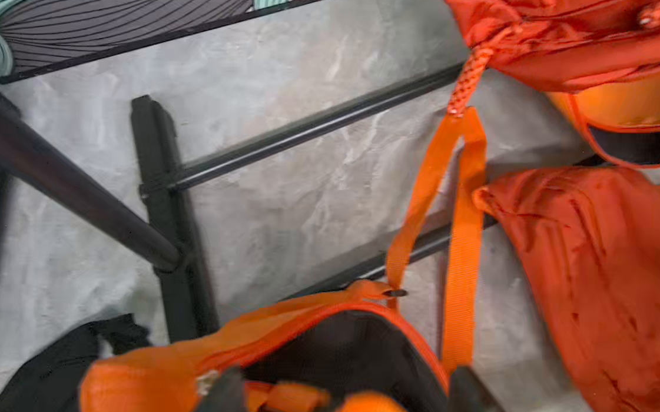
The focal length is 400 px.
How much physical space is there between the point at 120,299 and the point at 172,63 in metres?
0.280

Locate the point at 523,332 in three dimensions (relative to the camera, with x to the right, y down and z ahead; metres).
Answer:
(0.171, 0.102, 0.357)

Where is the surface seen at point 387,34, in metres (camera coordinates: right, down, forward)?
(0.078, -0.215, 0.505)

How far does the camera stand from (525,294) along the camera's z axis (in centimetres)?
36.9

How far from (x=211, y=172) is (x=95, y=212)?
0.572ft

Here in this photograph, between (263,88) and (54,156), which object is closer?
(54,156)

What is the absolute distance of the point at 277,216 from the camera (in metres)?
0.419

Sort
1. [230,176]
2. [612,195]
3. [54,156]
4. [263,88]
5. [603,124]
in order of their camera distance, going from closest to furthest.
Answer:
[54,156]
[612,195]
[603,124]
[230,176]
[263,88]

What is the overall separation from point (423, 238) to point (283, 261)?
138 mm

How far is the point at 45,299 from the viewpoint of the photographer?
40.7cm

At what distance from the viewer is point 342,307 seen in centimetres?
28.3

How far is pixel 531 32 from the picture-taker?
282 millimetres

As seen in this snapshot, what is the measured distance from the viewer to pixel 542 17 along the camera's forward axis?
271 mm

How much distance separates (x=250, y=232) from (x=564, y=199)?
28.9cm

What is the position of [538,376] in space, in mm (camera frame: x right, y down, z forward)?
(176, 132, 344)

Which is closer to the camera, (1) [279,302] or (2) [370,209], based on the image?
(1) [279,302]

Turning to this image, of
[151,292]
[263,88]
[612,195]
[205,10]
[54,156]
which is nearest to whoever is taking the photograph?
[54,156]

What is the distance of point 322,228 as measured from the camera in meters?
0.410

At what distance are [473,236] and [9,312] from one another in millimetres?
444

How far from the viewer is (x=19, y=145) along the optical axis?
201 millimetres

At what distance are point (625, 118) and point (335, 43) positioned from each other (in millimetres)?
332

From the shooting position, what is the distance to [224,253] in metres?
0.409

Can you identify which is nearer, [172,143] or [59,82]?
[172,143]
